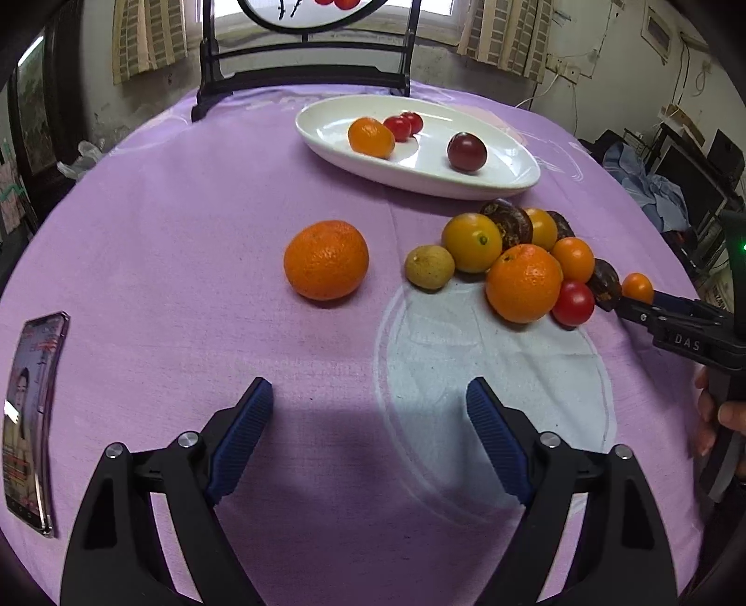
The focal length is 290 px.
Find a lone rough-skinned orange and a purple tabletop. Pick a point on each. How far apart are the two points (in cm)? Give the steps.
Lone rough-skinned orange: at (327, 260), depth: about 13.1 cm
Purple tabletop: at (187, 224), depth: about 17.6 cm
Gap in the image plane: about 12.3 cm
Depth gap = 17.6 - 13.1 = 4.5 cm
Distance = sqrt(gap in the image plane^2 + depth gap^2) = sqrt(12.3^2 + 4.5^2) = 13.1 cm
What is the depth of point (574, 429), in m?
0.12
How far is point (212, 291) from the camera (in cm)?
14.7
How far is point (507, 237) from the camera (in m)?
0.17
